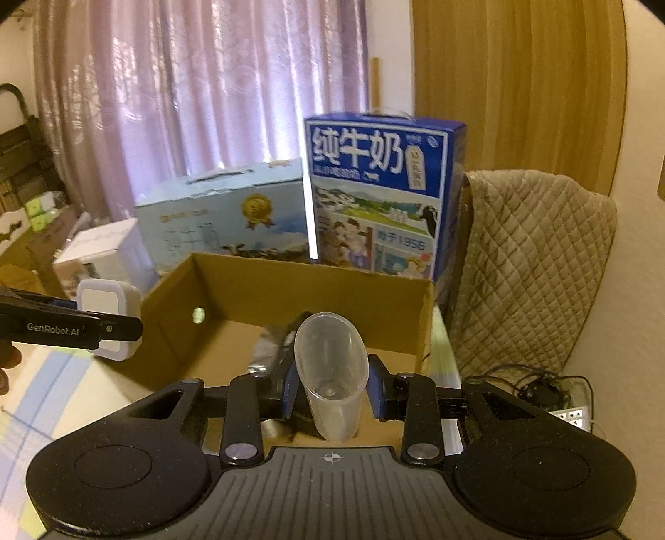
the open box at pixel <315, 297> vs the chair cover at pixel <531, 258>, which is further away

the chair cover

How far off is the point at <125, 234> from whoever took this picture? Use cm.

roughly 48.9 cm

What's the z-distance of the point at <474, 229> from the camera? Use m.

roughly 0.494 m

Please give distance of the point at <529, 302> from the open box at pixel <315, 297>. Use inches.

roughly 19.2 in

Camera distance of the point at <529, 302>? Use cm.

roughly 58.1 cm

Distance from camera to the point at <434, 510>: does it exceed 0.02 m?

yes

